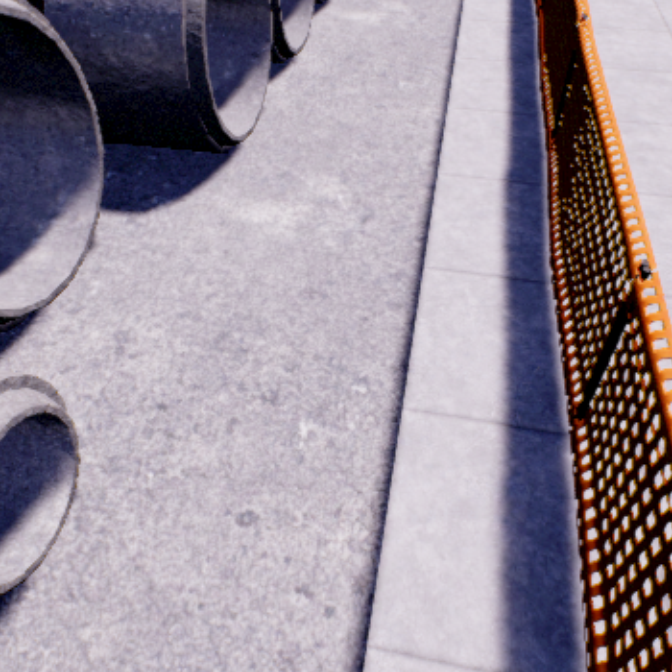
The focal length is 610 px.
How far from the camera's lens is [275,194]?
522cm

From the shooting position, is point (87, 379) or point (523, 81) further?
point (523, 81)

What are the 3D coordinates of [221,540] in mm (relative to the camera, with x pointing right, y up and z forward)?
(-570, -1010, 3093)

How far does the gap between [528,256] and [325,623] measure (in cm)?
283

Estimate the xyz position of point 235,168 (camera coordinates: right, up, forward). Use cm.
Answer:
(-92, 153, 552)

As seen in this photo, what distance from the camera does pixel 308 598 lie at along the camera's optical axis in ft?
9.51

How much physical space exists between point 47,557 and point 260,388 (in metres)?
1.41

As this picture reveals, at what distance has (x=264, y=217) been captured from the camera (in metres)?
4.98

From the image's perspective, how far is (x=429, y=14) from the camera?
8.23m

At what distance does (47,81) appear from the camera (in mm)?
4254

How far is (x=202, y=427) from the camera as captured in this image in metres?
3.56

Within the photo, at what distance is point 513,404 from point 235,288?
2075 millimetres

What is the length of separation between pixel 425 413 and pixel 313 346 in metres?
0.92

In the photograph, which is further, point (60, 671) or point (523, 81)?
point (523, 81)

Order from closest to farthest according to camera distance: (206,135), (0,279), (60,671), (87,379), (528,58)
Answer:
1. (60,671)
2. (87,379)
3. (0,279)
4. (206,135)
5. (528,58)

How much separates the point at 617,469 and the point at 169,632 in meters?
2.10

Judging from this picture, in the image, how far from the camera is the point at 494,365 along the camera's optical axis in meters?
3.68

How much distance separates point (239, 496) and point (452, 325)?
168 centimetres

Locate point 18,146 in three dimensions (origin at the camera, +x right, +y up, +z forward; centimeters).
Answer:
(-244, 146, 465)

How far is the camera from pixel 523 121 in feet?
19.0

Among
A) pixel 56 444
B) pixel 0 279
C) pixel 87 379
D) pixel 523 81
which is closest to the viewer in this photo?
pixel 56 444

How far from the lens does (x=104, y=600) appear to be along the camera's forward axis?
2898 mm

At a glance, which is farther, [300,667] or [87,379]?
[87,379]
